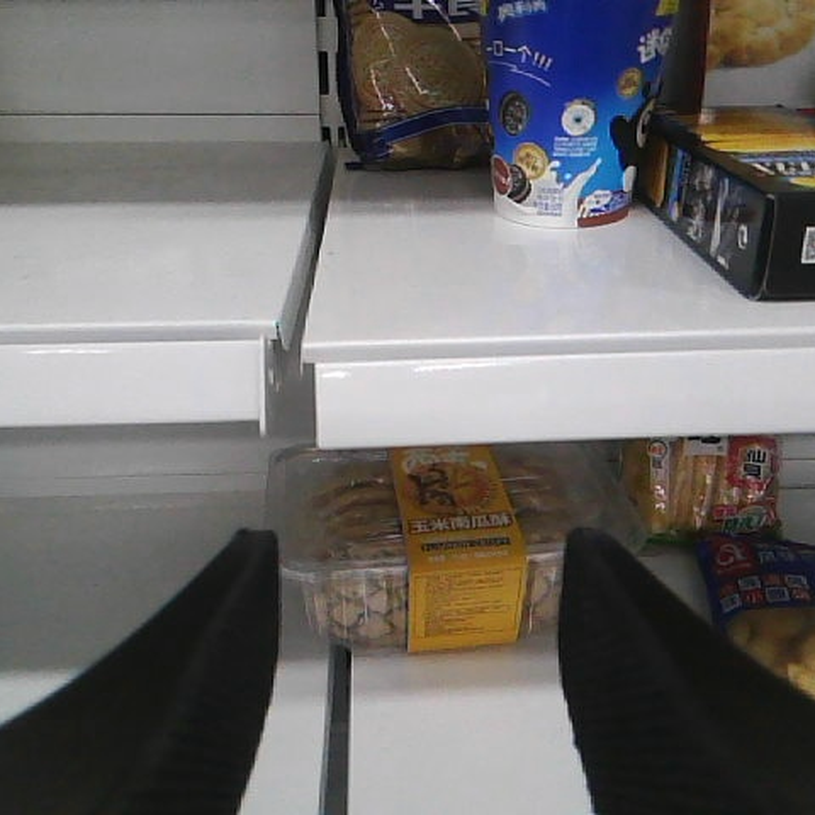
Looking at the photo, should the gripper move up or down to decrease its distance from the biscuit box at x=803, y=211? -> up
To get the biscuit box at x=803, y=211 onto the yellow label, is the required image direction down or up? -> down
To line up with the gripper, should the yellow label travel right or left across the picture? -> left
